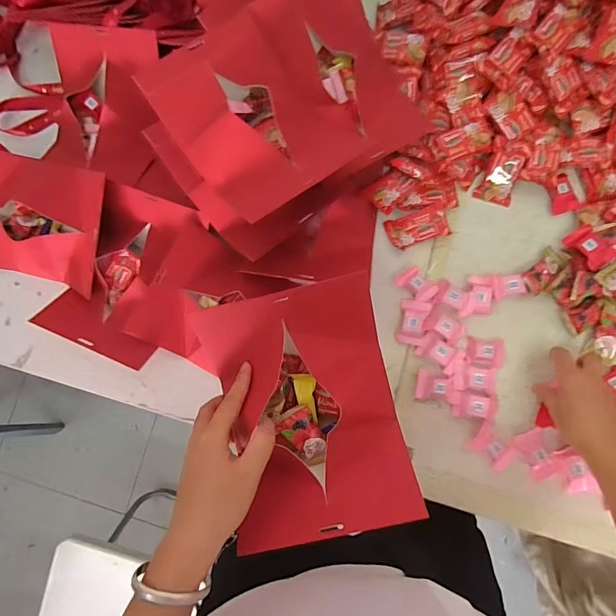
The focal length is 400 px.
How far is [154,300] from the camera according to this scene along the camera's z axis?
495 mm

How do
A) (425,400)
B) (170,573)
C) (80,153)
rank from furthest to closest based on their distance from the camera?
(80,153)
(425,400)
(170,573)

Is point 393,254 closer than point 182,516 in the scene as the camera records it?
No

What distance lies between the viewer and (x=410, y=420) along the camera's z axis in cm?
50.8

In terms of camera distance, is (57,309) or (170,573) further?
(57,309)

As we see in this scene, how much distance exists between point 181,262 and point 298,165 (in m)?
0.194

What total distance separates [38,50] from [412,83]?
564 millimetres

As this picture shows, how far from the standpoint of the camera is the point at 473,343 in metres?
0.503

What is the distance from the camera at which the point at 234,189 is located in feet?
1.458

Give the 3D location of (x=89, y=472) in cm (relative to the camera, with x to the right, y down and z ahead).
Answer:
(-66.7, 50.2, 123.6)

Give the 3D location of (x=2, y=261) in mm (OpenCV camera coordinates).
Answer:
(-407, -62, 538)

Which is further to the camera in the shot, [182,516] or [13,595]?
[13,595]

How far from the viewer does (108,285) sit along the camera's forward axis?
0.518 meters

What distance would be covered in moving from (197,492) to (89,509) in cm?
120.1

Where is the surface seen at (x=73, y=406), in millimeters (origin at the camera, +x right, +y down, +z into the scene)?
(-747, 314, 1290)

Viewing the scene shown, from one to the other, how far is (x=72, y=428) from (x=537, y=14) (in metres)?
1.482

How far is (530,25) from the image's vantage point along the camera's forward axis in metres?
0.477

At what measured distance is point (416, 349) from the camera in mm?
510

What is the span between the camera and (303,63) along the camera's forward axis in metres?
0.486

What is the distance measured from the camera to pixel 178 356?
0.530 metres

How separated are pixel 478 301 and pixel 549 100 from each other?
268 mm

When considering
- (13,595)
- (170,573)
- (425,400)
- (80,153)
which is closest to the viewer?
(170,573)

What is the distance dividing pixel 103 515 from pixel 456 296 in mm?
1282
